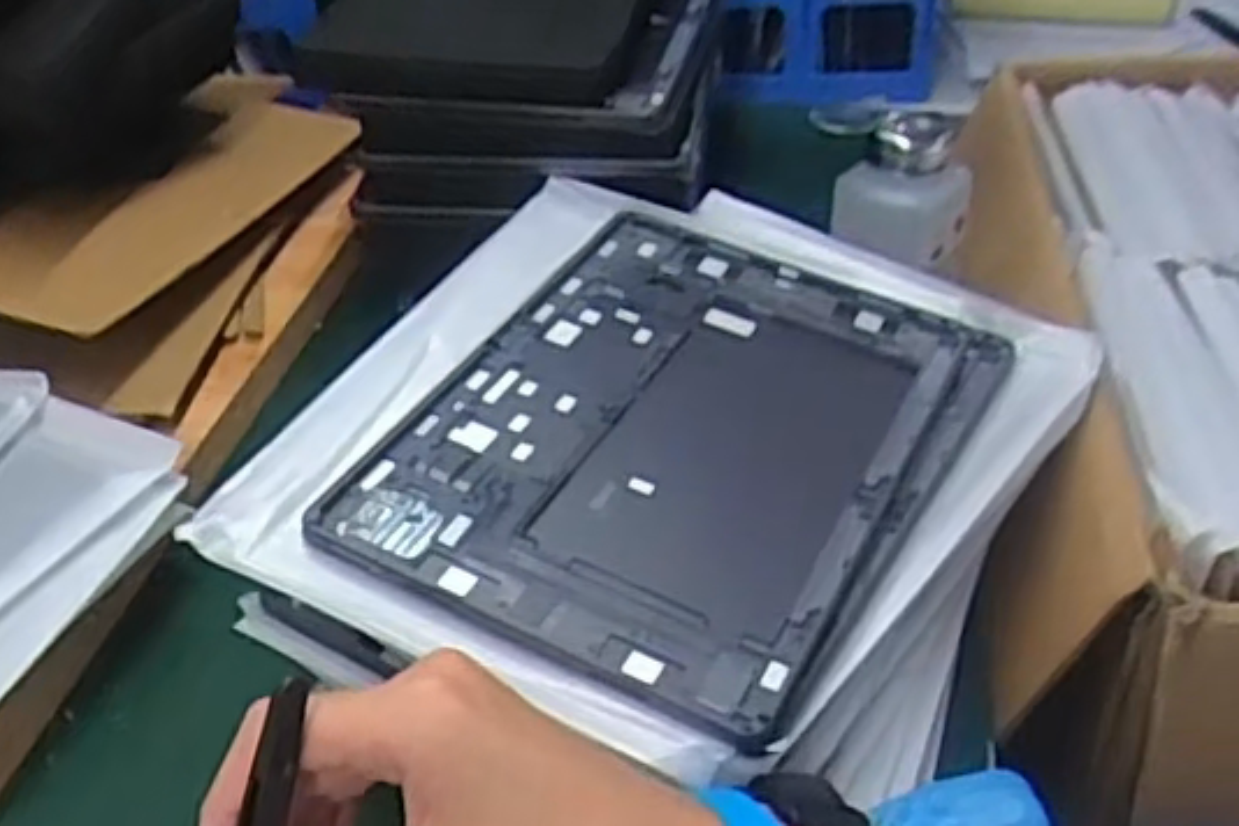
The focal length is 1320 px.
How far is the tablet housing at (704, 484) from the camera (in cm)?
50.3
